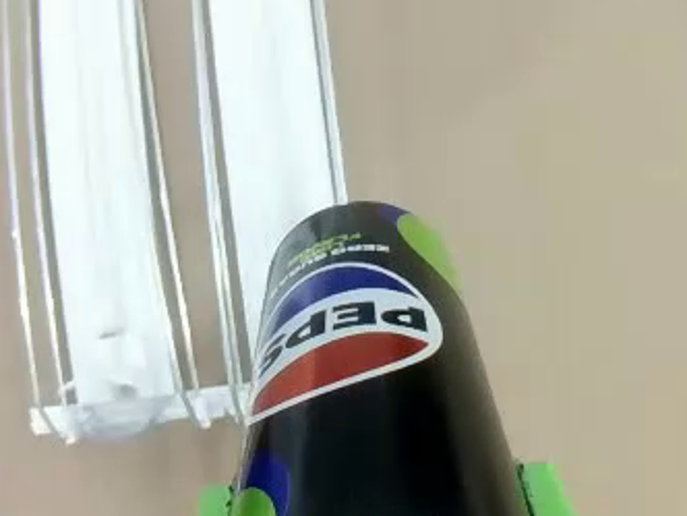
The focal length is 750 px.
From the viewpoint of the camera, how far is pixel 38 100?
0.46m

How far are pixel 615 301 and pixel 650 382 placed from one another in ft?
0.21

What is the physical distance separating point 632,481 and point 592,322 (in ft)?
0.40

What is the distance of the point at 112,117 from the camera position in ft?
1.51

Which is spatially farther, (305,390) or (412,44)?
(412,44)

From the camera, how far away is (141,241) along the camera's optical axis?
0.46m

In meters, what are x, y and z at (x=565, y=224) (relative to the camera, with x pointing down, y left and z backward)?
(-0.023, -0.148, -0.487)

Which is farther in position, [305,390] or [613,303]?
[613,303]

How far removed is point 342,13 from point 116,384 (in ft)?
0.92

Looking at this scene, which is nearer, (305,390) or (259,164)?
(305,390)

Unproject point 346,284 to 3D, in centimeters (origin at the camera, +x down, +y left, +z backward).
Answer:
(0.6, -0.1, -16.6)

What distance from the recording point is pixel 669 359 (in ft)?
1.62

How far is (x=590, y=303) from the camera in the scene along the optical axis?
1.604ft

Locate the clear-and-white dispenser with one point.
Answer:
(100, 121)

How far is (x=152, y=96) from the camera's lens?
18.33 inches

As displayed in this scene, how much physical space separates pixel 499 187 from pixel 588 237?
7.1 centimetres

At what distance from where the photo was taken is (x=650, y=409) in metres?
0.49

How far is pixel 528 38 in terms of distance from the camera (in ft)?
1.59
